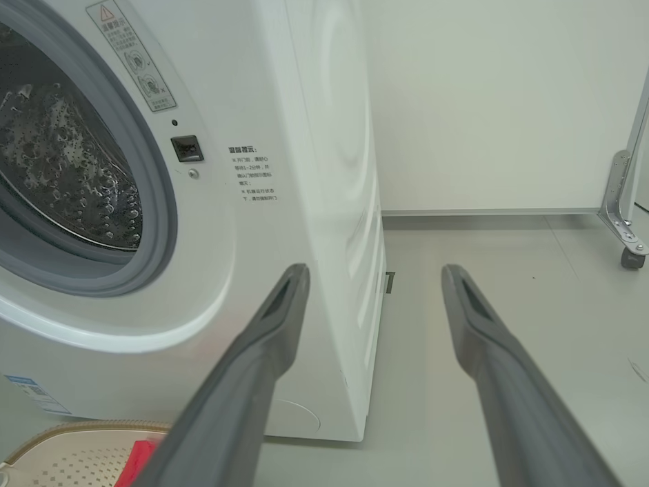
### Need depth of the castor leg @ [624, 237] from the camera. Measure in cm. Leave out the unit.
70.3

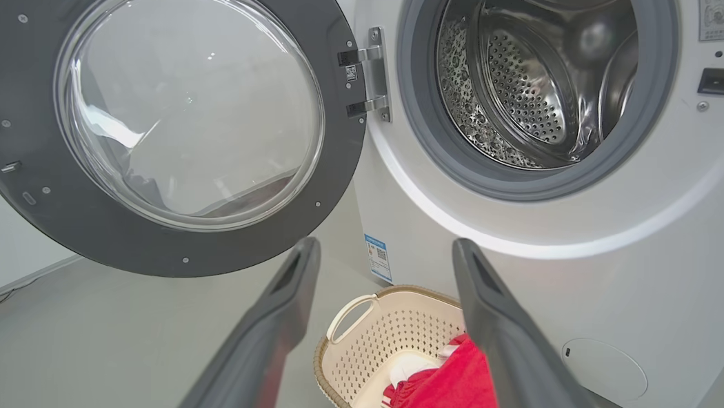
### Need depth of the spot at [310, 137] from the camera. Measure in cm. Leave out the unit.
47.1

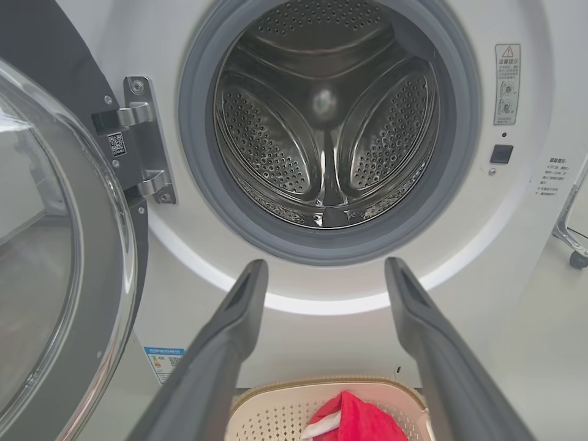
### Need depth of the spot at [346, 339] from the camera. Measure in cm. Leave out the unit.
45.1

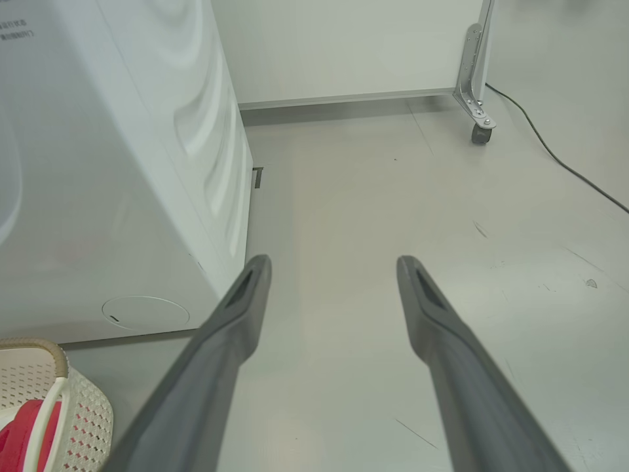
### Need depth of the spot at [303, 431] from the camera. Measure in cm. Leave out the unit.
39.4

